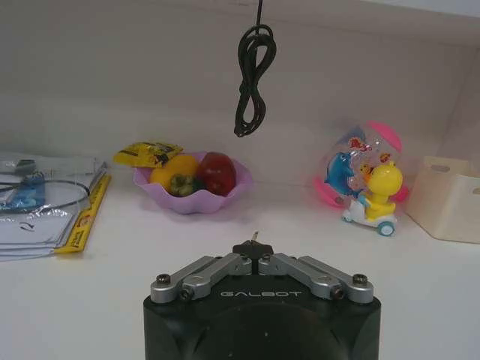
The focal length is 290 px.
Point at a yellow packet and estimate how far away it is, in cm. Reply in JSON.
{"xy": [139, 154], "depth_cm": 52.6}
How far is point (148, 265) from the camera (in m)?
0.36
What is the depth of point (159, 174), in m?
0.51
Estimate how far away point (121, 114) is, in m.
0.59
